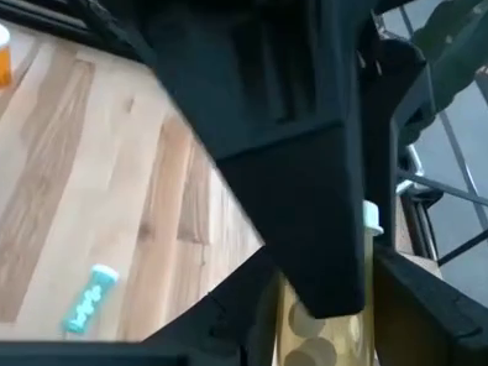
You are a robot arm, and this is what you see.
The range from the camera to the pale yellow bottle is 8.7cm.
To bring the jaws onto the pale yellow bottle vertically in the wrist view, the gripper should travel 0.6cm down.
